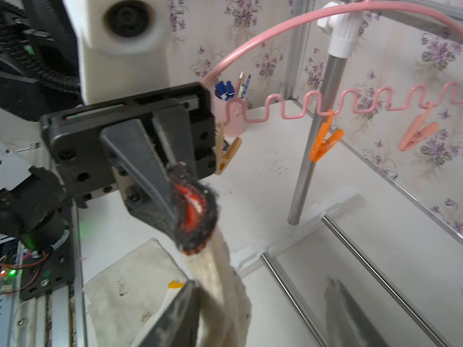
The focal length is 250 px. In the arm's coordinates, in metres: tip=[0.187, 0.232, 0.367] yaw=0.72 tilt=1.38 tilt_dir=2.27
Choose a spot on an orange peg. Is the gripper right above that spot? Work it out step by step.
Orange peg: pixel (325, 144)
Where the gripper would land: (252, 331)
Offset right in the picture: about 0.105 m
Offset up in the picture: about 0.251 m
Picture right, in the arm's axes = (cos(yaw), sin(yaw)) = (cos(0.72), sin(0.72)) = (0.752, 0.659)
Picture up, in the arm's axes = (-sin(yaw), cos(yaw)) = (-0.659, 0.752)
Move = offset right * picture right + offset up * picture up = 0.105 * (0.752, 0.659) + 0.251 * (-0.659, 0.752) = (-0.086, 0.258) m
Goal = tip + move = (0.187, 0.232) + (-0.086, 0.258) = (0.101, 0.490) m
Length of the move = sqrt((-0.086)^2 + 0.258^2) = 0.272 m
Lined up (within 0.02 m)? 0.272 >= 0.02, so no
